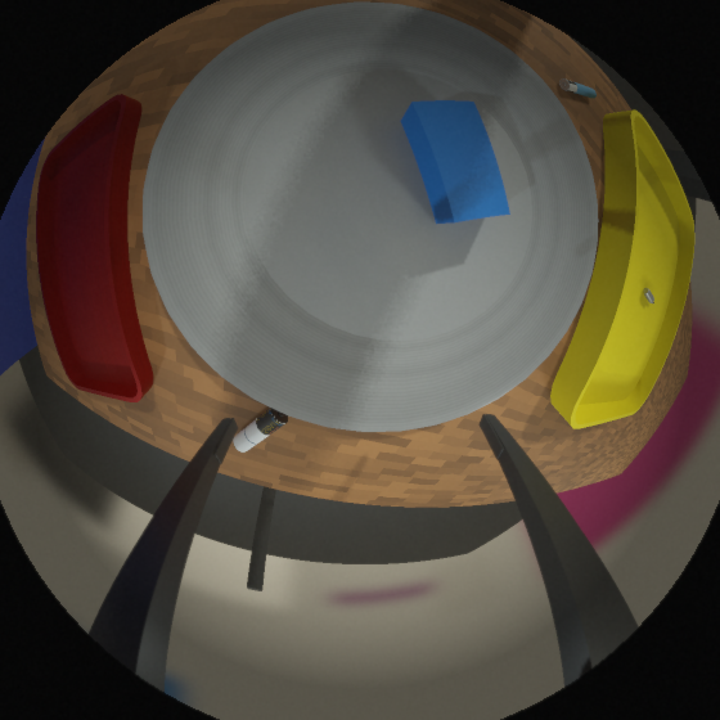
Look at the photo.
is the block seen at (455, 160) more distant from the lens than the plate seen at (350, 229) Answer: No.
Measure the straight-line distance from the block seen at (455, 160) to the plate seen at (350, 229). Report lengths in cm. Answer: Around 5.7 centimeters.
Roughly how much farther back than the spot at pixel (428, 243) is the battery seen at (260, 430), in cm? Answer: Around 3.8 centimeters.
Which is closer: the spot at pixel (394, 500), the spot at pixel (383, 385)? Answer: The spot at pixel (383, 385).
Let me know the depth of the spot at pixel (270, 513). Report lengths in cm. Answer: Around 101.6 centimeters.
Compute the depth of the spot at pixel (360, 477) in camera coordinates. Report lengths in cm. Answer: Around 19.8 centimeters.
